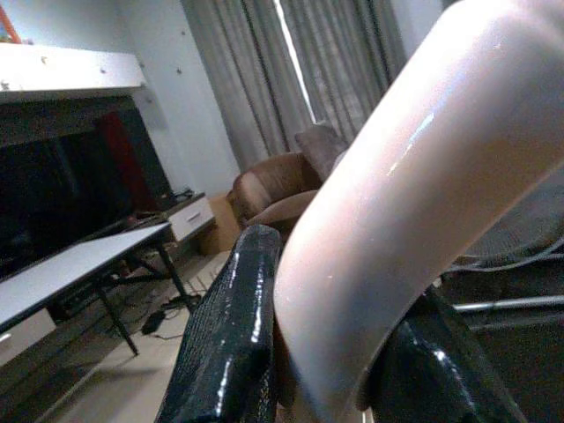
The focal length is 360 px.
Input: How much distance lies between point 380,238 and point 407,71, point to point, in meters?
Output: Roughly 0.031 m in a straight line.
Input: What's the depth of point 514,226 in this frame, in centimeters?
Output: Depth: 81.0 cm.
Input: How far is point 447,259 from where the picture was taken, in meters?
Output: The depth is 0.059 m.
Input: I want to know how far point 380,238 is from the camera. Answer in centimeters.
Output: Point 380,238 sits about 5.7 cm away.
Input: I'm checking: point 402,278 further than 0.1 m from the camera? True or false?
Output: False.
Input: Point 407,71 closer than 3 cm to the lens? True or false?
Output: False.
